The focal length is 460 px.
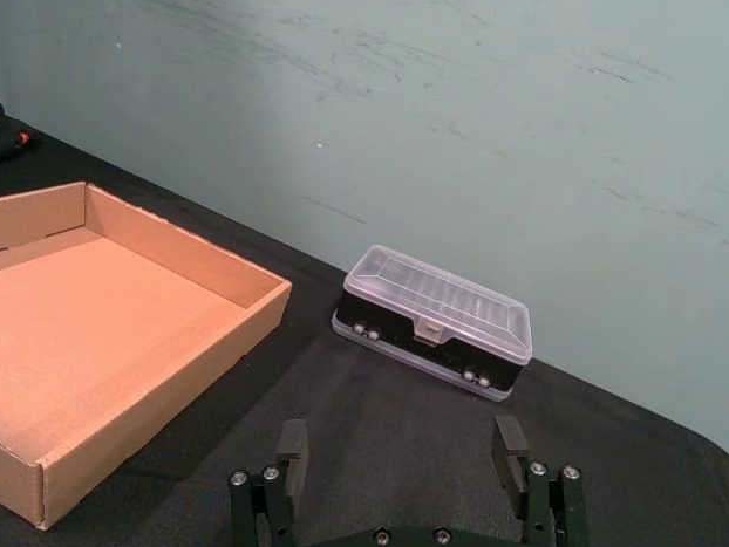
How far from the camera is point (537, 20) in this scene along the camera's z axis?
567mm

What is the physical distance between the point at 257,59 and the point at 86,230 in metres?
0.439

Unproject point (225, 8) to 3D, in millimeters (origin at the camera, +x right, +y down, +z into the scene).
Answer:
(-211, -403, 696)

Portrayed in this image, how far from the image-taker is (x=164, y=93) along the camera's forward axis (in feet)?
2.570

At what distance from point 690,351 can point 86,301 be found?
2.407ft

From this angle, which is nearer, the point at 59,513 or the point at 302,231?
the point at 59,513

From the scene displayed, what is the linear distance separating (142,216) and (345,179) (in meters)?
0.401

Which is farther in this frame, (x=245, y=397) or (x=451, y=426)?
(x=451, y=426)

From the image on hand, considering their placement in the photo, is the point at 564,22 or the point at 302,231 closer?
the point at 564,22

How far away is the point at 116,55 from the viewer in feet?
2.592

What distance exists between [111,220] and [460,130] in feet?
1.507

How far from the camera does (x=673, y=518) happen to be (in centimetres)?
32.3

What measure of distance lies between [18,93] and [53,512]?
1.003m

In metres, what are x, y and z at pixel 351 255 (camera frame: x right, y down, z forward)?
(-0.022, -0.029, 0.775)

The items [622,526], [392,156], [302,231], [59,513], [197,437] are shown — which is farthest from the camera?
[302,231]

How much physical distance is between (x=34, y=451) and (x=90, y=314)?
0.357 feet

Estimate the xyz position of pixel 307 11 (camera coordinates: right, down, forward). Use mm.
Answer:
(-81, -377, 656)

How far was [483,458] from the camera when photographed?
1.018 feet

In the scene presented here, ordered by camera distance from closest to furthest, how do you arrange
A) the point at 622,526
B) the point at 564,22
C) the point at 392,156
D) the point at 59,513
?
the point at 59,513
the point at 622,526
the point at 564,22
the point at 392,156

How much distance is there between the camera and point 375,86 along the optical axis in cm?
66.1

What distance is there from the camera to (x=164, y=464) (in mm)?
235

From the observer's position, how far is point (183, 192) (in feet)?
2.768

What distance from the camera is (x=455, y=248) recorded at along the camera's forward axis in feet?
2.323
